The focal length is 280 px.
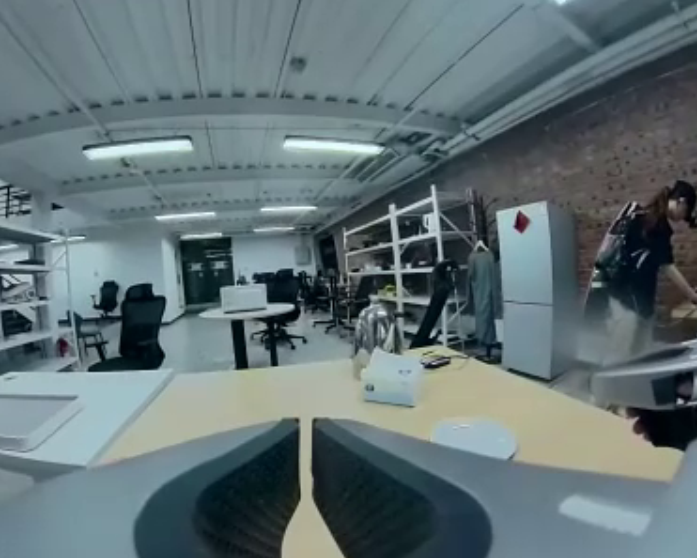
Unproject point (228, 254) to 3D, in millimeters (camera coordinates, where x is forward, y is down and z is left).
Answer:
(5059, -480, 2274)

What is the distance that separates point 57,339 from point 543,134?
6448 mm

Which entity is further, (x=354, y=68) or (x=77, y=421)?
(x=354, y=68)

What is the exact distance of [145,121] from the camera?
2018mm

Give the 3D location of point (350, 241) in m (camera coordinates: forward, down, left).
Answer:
(5.275, -0.701, -0.042)

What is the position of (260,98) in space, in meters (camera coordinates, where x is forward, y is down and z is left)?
(2.414, -1.779, 0.809)

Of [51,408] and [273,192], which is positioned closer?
[51,408]

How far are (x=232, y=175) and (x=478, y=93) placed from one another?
352.5cm

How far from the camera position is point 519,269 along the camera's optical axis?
7.923 feet

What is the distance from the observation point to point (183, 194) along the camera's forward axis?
4.35 meters

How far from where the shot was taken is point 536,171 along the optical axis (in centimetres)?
266.4

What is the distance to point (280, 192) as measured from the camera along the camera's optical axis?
496.5cm

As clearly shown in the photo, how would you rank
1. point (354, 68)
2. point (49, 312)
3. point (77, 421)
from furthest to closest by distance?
1. point (49, 312)
2. point (354, 68)
3. point (77, 421)

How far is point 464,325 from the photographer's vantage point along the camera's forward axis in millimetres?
3446

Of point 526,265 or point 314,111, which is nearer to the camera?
point 526,265

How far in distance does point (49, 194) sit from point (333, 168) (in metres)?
4.52

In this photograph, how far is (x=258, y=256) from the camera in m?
5.33

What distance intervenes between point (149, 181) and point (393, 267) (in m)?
4.08

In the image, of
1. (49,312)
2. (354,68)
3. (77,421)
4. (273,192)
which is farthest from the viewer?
(273,192)

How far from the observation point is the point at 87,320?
3905 mm

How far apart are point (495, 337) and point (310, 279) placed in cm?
361.0

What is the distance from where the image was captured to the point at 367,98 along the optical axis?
9.013 feet

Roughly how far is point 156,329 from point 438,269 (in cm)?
226.6
